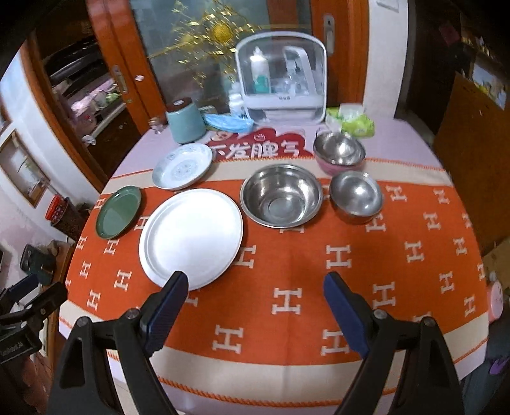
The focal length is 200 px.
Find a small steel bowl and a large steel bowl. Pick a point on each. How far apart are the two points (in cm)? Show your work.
Small steel bowl: at (356, 196), depth ≈ 34.6 cm
Large steel bowl: at (282, 194), depth ≈ 40.3 cm
Gap in the image plane ≈ 14.3 cm
Depth gap = 40.3 − 34.6 = 5.7 cm
Total distance = √(gap in the image plane² + depth gap²) = √(14.3² + 5.7²) = 15.4 cm
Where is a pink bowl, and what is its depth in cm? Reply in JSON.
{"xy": [339, 153], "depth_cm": 41.0}
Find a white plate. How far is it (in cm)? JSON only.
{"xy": [191, 236], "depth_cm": 37.7}
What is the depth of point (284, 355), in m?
0.24
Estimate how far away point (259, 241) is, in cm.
35.7
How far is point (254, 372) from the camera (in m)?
0.23
